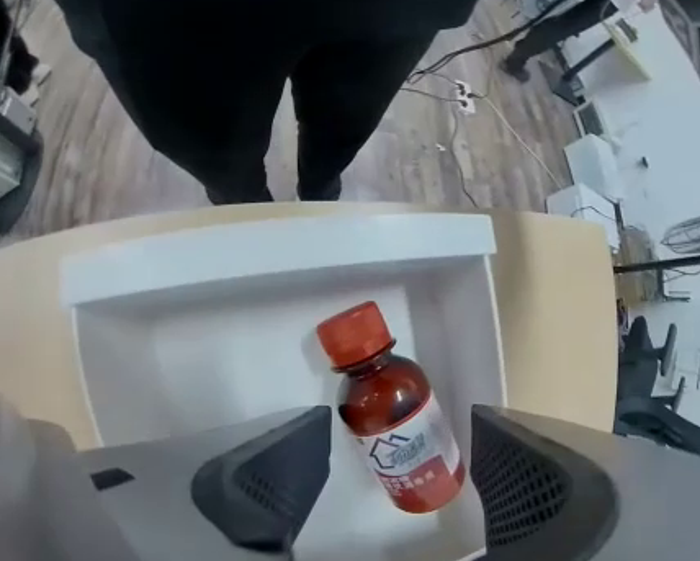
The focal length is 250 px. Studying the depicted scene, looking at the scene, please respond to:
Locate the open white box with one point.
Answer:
(277,246)

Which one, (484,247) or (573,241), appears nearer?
(484,247)

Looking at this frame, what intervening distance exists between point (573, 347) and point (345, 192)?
35.28 inches

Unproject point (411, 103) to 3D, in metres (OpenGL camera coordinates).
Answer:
(0.259, 0.856, -1.023)

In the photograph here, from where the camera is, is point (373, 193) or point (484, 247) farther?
point (373, 193)

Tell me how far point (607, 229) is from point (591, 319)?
1.369m

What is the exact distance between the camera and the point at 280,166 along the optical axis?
0.898 metres

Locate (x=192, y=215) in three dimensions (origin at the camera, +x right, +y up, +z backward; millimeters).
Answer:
(-92, 37, -136)

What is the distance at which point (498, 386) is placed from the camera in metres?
0.100

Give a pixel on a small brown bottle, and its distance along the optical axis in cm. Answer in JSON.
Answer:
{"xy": [393, 429], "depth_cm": 8.7}

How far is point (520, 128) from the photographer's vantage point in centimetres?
113.5

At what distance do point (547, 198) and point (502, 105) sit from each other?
64.8cm

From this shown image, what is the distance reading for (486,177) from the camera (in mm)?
1046

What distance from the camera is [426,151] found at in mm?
1007

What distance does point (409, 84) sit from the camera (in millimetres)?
1032

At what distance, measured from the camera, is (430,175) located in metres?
0.997

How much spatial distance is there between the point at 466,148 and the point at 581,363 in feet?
3.924

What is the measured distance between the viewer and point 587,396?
175 mm

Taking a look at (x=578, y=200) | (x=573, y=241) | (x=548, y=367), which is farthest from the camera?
(x=578, y=200)
